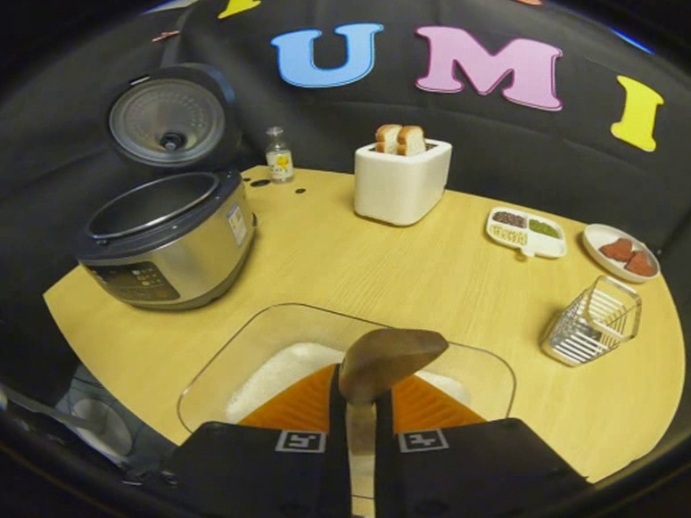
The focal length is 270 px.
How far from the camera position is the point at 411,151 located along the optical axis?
0.43 meters

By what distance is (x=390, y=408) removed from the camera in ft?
0.30

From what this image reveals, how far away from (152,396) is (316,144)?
857mm

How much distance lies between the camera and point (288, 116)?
0.76 meters

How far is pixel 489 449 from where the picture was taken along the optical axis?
0.05 m

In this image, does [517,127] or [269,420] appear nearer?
[269,420]

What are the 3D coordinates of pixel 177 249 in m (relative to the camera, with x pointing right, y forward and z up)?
(-0.196, 0.269, 0.017)

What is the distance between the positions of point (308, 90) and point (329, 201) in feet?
1.51

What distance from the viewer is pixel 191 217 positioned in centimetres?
27.2

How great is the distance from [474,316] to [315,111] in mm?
767

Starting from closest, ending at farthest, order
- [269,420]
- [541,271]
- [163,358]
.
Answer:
[269,420]
[163,358]
[541,271]

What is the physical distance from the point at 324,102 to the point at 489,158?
499 millimetres

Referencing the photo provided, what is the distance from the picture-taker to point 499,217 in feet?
1.63

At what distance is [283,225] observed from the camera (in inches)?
20.47

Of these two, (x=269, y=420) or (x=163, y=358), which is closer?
(x=269, y=420)

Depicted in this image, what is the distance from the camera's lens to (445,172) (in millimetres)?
514

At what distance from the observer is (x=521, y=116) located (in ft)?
1.43

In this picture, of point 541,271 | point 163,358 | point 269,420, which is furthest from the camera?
point 541,271

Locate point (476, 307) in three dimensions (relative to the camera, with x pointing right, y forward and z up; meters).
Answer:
(0.177, 0.328, -0.072)

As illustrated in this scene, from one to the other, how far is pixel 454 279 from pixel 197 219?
14.09 inches

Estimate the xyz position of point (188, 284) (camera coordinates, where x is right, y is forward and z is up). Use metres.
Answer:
(-0.204, 0.304, -0.034)

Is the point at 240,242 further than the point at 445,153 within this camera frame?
No

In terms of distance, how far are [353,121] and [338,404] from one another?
78.3 centimetres
